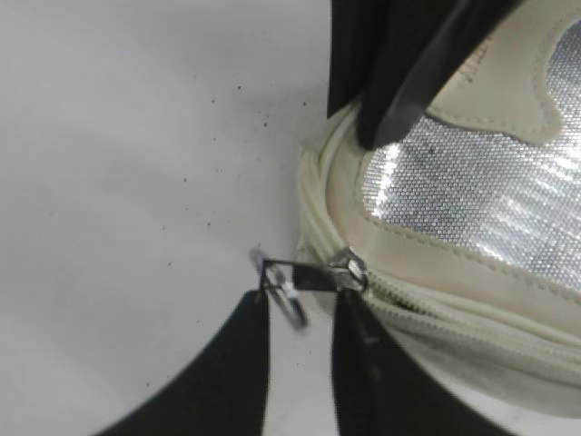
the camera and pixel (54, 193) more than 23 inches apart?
no
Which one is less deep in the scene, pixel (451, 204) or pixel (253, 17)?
pixel (451, 204)
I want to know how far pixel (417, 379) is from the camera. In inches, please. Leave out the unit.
3
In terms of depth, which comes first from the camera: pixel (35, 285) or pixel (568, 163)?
pixel (568, 163)
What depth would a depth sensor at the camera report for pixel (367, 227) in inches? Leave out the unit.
5
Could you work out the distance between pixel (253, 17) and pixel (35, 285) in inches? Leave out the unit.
9
